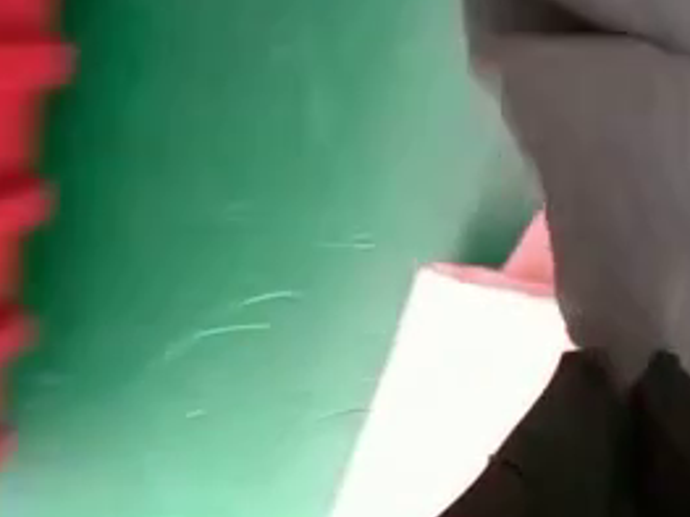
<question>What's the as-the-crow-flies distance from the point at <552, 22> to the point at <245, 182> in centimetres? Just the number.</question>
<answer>8.8</answer>
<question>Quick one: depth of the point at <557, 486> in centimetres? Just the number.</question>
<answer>6.9</answer>
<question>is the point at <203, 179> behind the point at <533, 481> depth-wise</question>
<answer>yes</answer>
